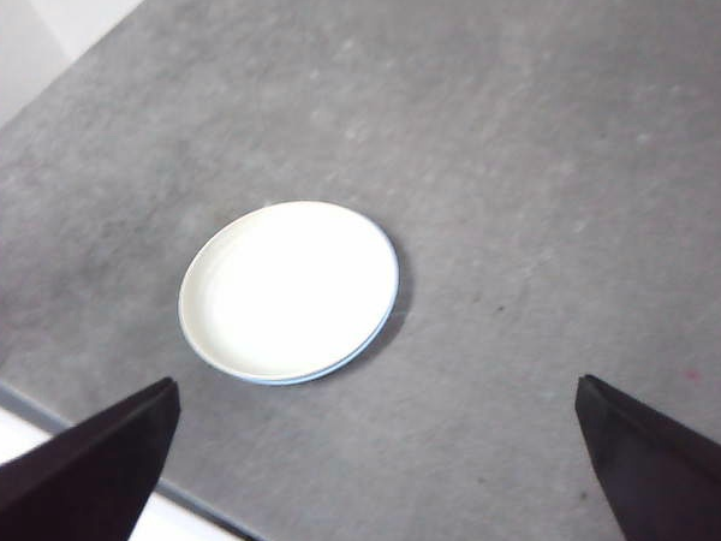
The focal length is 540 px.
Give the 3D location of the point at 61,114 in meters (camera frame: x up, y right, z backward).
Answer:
(0.223, -0.427, -0.791)

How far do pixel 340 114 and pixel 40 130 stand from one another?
17.19 inches

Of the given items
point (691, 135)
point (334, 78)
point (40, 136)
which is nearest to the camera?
point (691, 135)

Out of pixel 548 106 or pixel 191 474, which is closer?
pixel 191 474

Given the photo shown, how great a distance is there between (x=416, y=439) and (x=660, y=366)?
0.678ft

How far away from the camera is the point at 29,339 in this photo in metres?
0.58

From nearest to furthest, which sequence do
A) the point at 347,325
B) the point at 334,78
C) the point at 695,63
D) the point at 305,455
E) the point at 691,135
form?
the point at 305,455 < the point at 347,325 < the point at 691,135 < the point at 695,63 < the point at 334,78

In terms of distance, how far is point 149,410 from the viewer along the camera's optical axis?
11.0 cm

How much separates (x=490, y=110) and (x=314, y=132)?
216 mm

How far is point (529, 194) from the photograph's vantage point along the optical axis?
0.56m

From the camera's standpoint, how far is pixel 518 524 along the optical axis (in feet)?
1.29

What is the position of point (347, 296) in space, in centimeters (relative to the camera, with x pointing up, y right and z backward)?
(-2.5, -1.2, -51.8)

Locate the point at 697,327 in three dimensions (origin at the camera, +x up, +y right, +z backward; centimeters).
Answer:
(-4.8, 28.1, -44.7)

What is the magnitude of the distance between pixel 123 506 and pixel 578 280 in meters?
0.46

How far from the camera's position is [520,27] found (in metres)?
0.71

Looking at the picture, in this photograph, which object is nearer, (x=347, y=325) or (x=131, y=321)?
(x=347, y=325)

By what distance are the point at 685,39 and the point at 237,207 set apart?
57.4 cm

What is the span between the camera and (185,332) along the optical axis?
516 millimetres

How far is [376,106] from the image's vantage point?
68.0 cm

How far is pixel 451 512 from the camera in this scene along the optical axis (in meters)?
0.41

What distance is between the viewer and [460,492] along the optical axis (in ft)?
1.36

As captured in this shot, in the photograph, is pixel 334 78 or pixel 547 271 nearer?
pixel 547 271

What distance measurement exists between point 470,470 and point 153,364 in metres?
0.31
